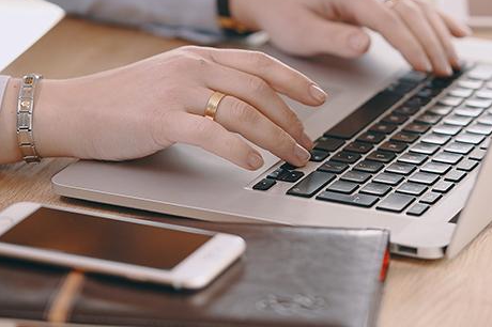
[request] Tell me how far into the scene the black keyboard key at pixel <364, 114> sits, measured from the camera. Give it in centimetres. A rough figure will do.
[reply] 108 centimetres
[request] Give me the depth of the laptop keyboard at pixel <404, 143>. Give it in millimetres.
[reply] 1018 millimetres
